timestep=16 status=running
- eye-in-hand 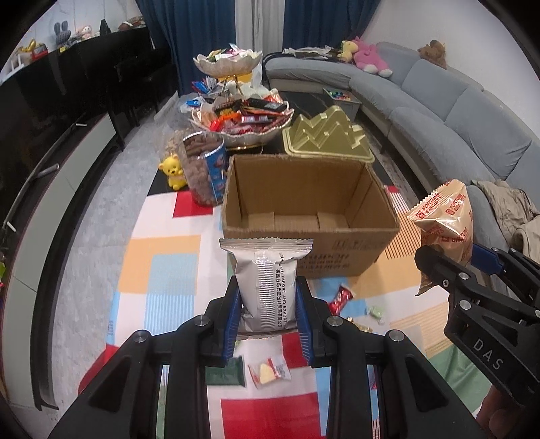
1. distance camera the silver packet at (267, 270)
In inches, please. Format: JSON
{"result_in": 3.9}
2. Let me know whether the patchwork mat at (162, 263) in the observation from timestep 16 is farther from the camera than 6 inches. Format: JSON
{"result": true}
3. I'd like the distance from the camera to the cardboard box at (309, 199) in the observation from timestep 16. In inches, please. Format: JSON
{"result_in": 15.5}
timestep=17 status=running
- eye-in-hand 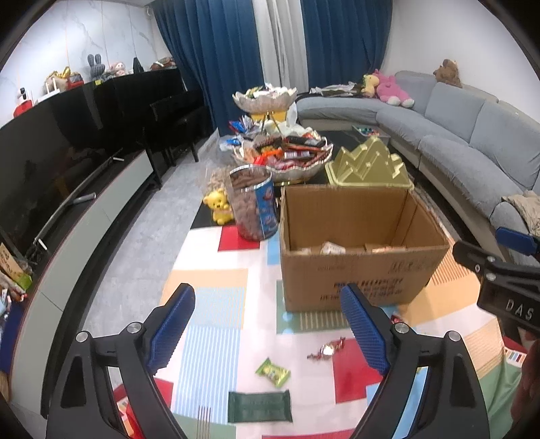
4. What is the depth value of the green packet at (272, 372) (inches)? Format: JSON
{"result_in": 9.7}
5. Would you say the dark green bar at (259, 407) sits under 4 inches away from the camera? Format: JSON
{"result": false}
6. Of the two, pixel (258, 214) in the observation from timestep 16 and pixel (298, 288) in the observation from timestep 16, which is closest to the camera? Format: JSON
{"result": "pixel (298, 288) in the observation from timestep 16"}
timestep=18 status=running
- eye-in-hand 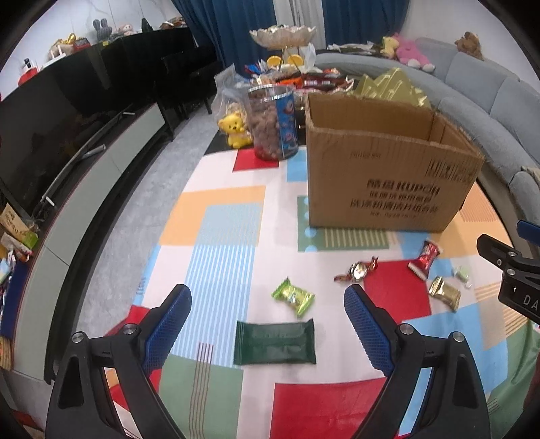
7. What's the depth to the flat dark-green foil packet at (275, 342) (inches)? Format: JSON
{"result_in": 8.1}
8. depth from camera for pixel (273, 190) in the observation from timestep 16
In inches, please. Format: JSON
{"result_in": 14.7}
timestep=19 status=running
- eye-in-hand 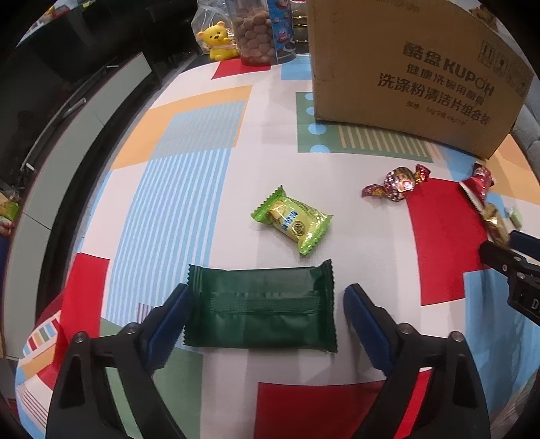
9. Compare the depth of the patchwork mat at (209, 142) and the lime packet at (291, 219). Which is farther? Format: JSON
{"result": "patchwork mat"}
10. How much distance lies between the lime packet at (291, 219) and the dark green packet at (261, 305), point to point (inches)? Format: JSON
{"result_in": 2.1}
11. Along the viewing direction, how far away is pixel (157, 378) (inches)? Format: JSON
{"result_in": 4.2}
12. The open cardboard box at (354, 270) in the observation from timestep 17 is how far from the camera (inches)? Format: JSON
{"result_in": 9.1}
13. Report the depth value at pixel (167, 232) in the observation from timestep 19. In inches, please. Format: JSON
{"result_in": 6.0}
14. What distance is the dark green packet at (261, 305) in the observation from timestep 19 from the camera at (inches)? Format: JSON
{"result_in": 4.4}
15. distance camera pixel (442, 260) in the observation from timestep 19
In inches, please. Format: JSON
{"result_in": 4.4}
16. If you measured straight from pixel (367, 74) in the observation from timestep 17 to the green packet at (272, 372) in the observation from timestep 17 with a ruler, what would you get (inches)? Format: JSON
{"result_in": 118.5}
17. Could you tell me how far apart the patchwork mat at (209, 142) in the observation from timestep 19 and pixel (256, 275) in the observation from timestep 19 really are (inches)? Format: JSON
{"result_in": 5.6}
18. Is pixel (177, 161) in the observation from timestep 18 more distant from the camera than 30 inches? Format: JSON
{"result": true}
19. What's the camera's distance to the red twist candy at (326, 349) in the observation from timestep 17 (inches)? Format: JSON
{"result_in": 10.3}
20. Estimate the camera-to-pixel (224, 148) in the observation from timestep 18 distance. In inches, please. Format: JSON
{"result_in": 18.7}
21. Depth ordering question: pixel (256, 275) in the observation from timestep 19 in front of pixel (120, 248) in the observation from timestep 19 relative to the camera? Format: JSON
{"result": true}
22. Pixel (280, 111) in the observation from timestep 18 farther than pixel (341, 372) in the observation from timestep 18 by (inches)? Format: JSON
{"result_in": 5.8}
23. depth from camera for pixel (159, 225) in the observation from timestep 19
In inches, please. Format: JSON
{"result_in": 6.1}
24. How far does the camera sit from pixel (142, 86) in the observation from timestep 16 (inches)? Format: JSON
{"result_in": 50.5}
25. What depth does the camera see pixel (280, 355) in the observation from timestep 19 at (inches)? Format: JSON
{"result_in": 4.2}
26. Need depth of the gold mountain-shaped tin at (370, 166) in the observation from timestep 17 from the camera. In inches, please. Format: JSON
{"result_in": 15.1}
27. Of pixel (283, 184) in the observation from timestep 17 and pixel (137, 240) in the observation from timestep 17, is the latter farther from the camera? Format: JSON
{"result": true}
